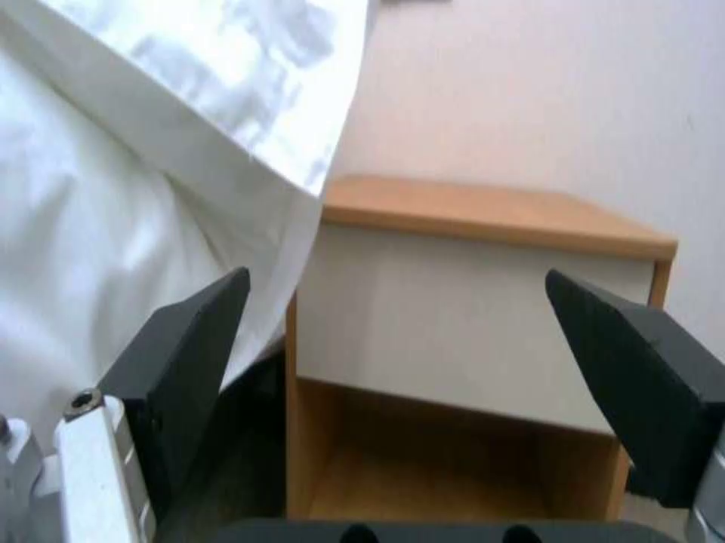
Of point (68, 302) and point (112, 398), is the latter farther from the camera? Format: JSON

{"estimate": false}

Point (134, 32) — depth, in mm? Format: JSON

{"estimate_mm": 182}

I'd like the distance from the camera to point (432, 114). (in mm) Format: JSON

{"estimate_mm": 685}

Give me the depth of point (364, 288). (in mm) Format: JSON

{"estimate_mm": 416}

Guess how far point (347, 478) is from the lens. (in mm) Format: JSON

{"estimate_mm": 642}

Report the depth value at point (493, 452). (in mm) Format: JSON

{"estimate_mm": 710}

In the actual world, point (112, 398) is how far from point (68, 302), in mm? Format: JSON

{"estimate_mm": 148}

